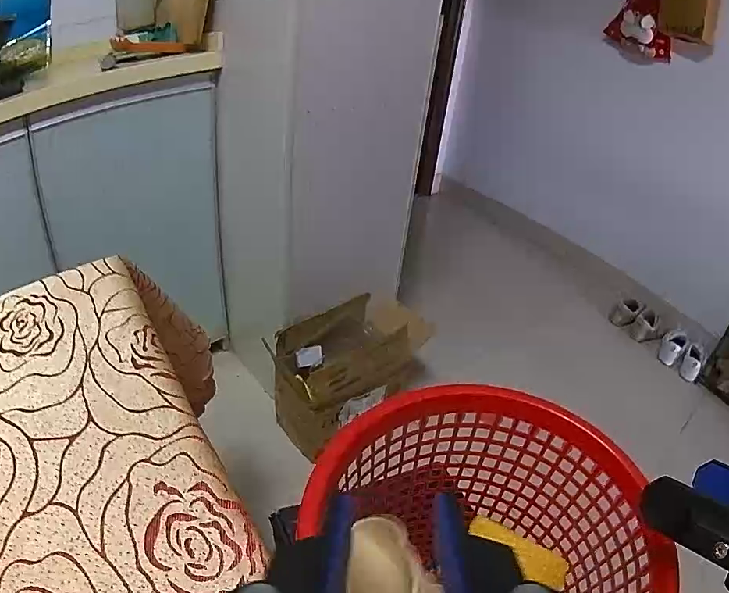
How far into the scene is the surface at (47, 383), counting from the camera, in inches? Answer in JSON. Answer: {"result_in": 10.0}
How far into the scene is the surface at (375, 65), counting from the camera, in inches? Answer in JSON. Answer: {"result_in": 31.0}
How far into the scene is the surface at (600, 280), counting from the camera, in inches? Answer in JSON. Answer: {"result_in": 71.9}
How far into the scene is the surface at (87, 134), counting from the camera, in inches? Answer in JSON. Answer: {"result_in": 30.0}
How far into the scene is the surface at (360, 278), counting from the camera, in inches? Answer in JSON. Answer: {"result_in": 42.2}
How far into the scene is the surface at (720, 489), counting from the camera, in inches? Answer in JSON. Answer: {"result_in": 5.5}
